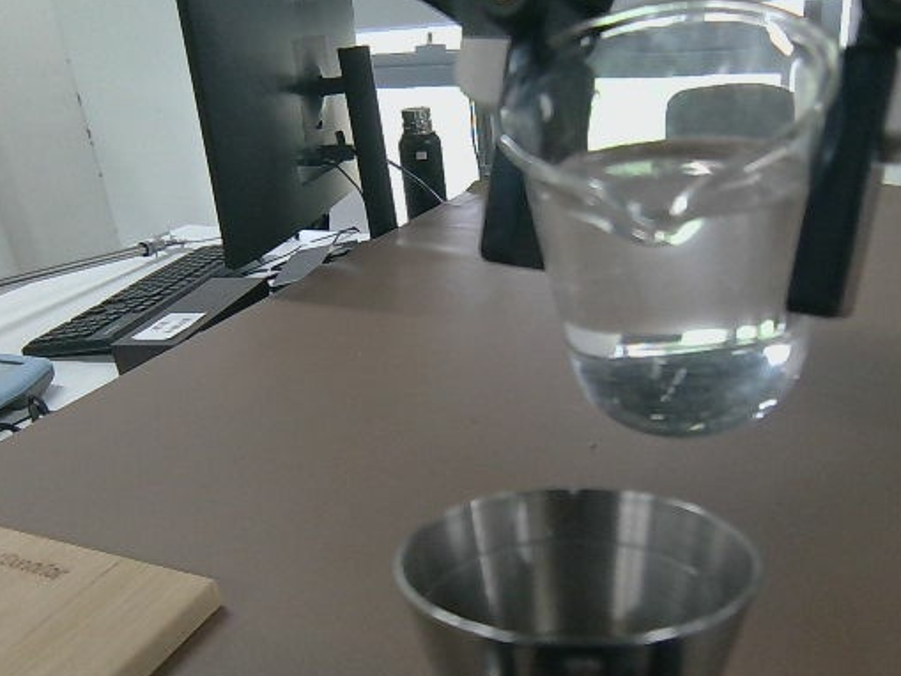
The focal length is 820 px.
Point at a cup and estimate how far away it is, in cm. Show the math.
Position in the image: (662, 131)
Endpoints: (630, 425), (678, 3)
Apparent size = sqrt((678 - 630)^2 + (425 - 3)^2) = 425 px
True size ≈ 6.7 cm
Distance from the camera = focal length * true size / apparent size = 820 * 6.7 / 425 = 12.9 cm
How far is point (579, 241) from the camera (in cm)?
12.9
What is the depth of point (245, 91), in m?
0.893
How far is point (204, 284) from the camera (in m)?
1.105
